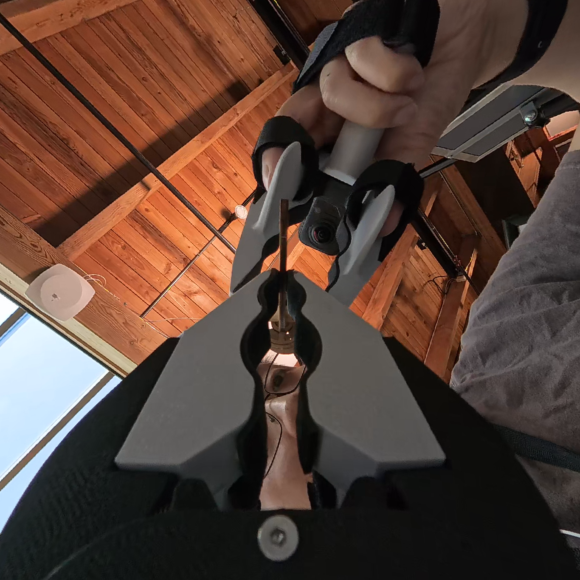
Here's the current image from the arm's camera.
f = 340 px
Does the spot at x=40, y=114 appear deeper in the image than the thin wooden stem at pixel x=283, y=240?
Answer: Yep.
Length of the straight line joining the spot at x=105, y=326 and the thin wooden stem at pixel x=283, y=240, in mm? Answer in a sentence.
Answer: From the spot at x=105, y=326 to the thin wooden stem at pixel x=283, y=240 it is 2022 mm.
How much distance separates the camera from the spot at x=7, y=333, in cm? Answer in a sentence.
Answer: From the viewpoint of this photo, the spot at x=7, y=333 is 265.8 cm away.
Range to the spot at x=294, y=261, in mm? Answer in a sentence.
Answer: The spot at x=294, y=261 lies at roughly 3204 mm from the camera.
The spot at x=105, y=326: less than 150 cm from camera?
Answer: Nope.
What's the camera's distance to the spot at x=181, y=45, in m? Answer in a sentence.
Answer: Looking through the camera, the spot at x=181, y=45 is about 3.262 m away.
